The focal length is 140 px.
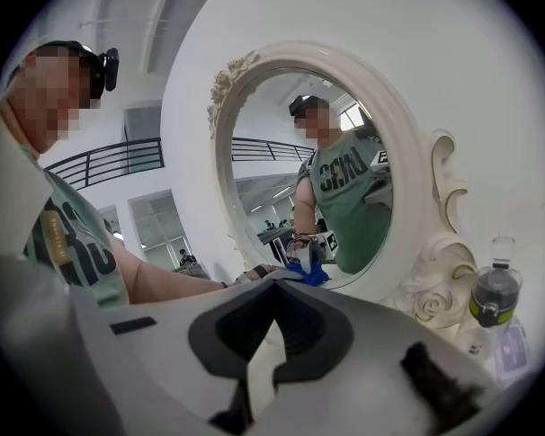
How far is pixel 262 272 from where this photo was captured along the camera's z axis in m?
0.30

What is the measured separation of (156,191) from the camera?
1.91 meters

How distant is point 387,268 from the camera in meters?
0.16

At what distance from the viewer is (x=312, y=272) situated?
1.044 feet

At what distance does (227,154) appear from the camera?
0.43 m

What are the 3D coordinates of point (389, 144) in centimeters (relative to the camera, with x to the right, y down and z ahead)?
(13.8, -8.6, 11.8)

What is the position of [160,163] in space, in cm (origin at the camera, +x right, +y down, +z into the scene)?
(-216.7, -104.5, 209.6)

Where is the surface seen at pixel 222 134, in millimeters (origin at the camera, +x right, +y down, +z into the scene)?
(-163, -271, 387)

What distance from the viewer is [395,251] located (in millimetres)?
148

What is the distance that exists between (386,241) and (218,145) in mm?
503

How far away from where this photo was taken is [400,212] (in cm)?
13.2

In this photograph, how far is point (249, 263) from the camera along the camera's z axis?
1.563 ft

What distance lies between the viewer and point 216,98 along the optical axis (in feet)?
0.99
